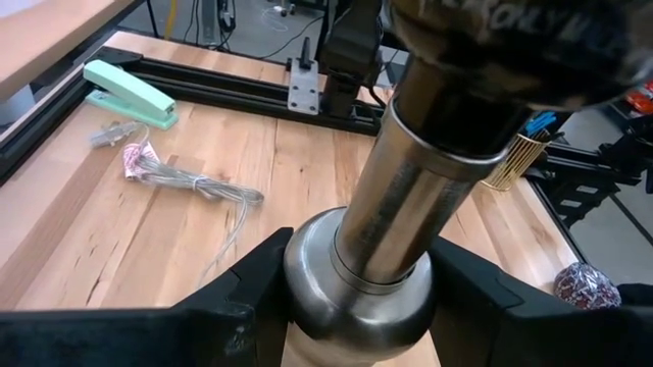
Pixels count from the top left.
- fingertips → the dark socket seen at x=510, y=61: 3.1 in.
